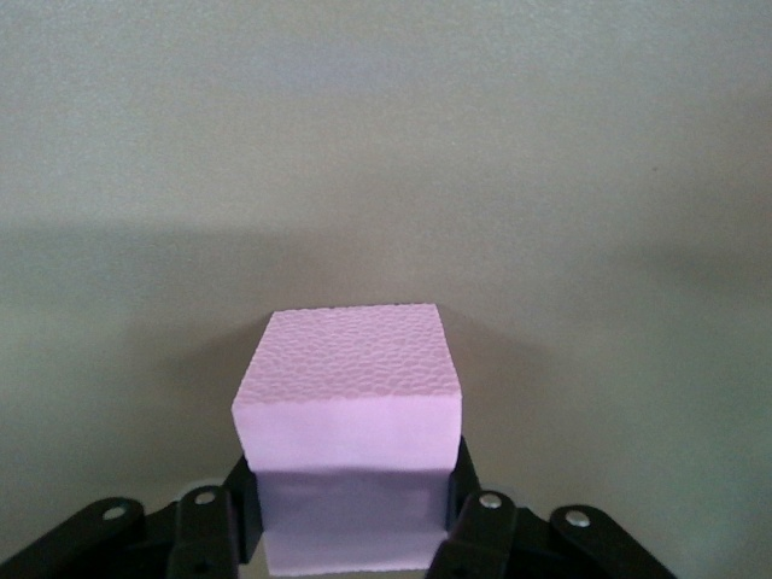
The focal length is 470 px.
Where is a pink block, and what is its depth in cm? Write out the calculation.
Pixel: (346, 404)
Opposite edges: (243, 445), (460, 434)
Apparent span = √((460 − 243)² + (445 − 434)²) = 217 px
Real span ≈ 6.0 cm
Depth = focal length × real span / apparent span = 470 × 6.0 / 217 = 13.0 cm
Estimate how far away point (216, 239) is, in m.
0.17
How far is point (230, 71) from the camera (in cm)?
15.2
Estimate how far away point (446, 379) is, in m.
0.13
